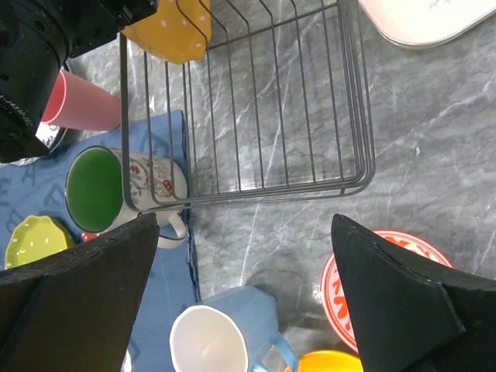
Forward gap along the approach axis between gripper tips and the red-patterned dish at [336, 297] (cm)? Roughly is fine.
2 cm
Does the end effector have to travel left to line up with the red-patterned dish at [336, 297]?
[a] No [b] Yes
a
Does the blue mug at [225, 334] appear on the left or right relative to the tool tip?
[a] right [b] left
b
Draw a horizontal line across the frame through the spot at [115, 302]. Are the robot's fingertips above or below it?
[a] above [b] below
a
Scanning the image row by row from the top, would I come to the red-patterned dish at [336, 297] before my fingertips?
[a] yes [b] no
b
